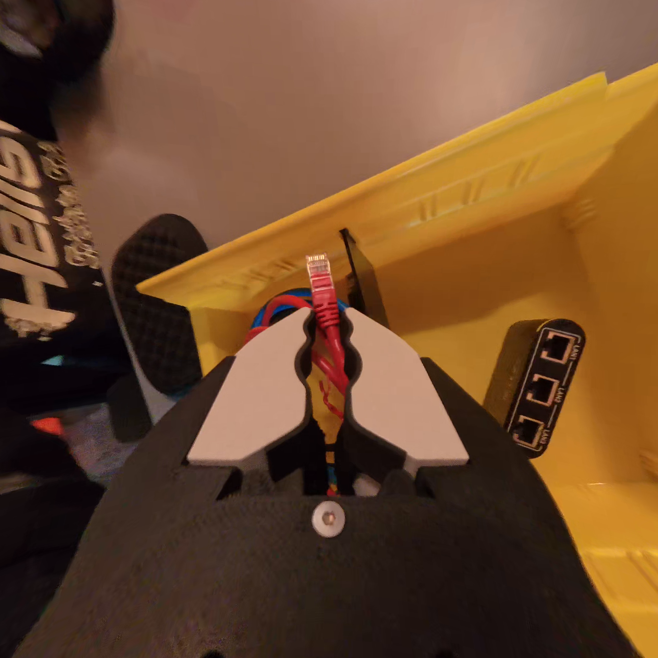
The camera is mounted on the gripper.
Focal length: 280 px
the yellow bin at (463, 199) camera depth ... 0.152 m.
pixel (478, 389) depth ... 0.200 m.
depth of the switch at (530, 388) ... 0.149 m.
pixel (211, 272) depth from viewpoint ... 0.172 m.
